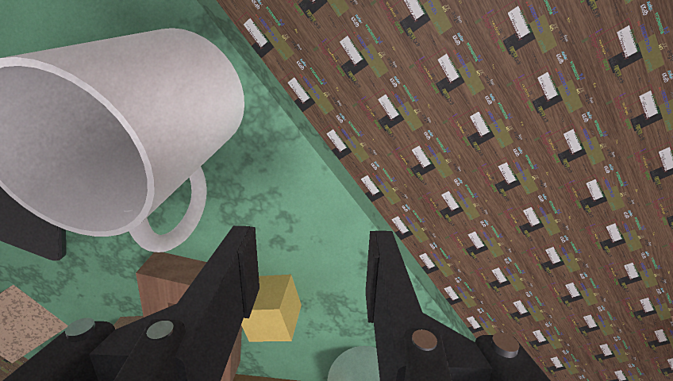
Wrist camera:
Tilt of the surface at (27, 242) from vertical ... 90 deg
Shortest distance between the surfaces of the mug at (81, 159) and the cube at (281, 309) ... 9.2 centimetres
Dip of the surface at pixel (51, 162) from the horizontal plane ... 90 deg
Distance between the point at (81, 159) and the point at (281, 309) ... 17.4 centimetres
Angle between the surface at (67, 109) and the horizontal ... 90 deg
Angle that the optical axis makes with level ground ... 59 deg
